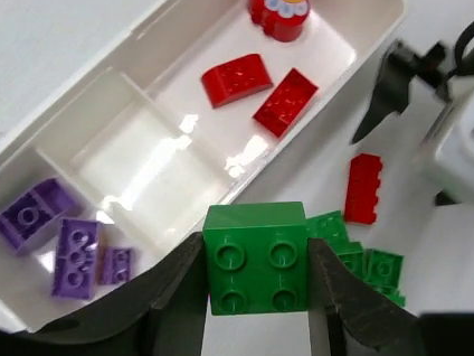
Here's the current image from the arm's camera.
In a horizontally flipped copy of this image, which side of the rounded red lego at x=278, y=7 would the long red lego at x=366, y=167 be on, left or right? Left
Should a rope on the purple brick at x=26, y=225 be pulled leftwards to centre it in the frame? No
If someone blew on the long red lego at x=366, y=167 from the side facing away from the middle of the photo, which way would it drift in the image, right or left? Left
Would sliding the purple brick at x=26, y=225 a little rightward in the image bring it nearer to the rounded red lego at x=278, y=7? Yes
If the image is covered over from the top downward, is the purple brick at x=26, y=225 hidden before the rounded red lego at x=278, y=7? No
